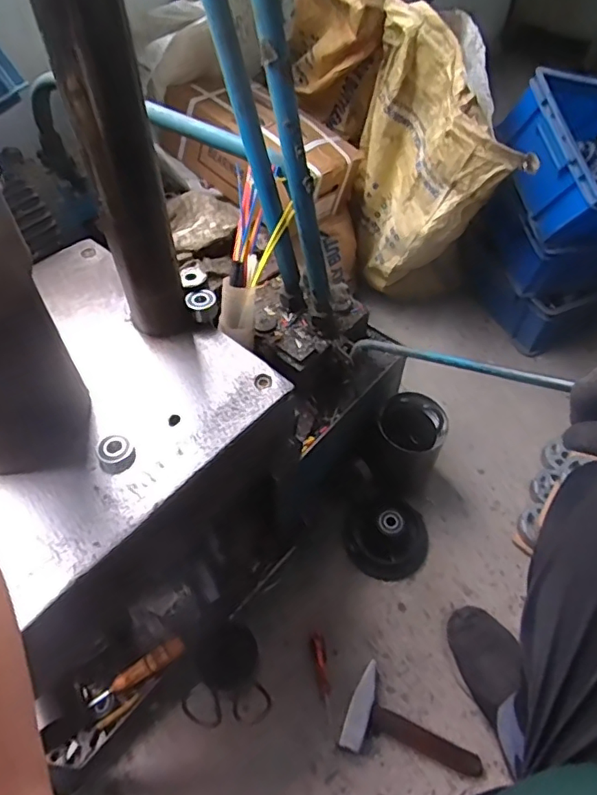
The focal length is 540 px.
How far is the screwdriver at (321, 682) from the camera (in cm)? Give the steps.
Edges: (314, 632), (330, 721)
Physical span across the view ≈ 13.5 cm
Span in pixels = √((330 - 314)² + (721 - 632)²) = 90 px
Distance = focal length × physical span / span in pixels = 540 × 13.5 / 90 = 81.0 cm
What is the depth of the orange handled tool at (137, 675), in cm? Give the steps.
Edges: (90, 706), (181, 640)
Physical span across the view ≈ 16.1 cm
Span in pixels = √((181 - 90)² + (706 - 640)²) = 112 px
Distance = focal length × physical span / span in pixels = 540 × 16.1 / 112 = 77.6 cm
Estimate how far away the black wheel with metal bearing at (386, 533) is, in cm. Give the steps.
Edges: (384, 496), (384, 582)
Physical span across the view ≈ 14.8 cm
Span in pixels = 582 - 496 = 86 px
Distance = focal length × physical span / span in pixels = 540 × 14.8 / 86 = 92.9 cm
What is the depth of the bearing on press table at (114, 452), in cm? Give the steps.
Edges: (116, 434), (116, 474)
Physical span across the view ≈ 3.9 cm
Span in pixels = 474 - 434 = 40 px
Distance = focal length × physical span / span in pixels = 540 × 3.9 / 40 = 52.6 cm
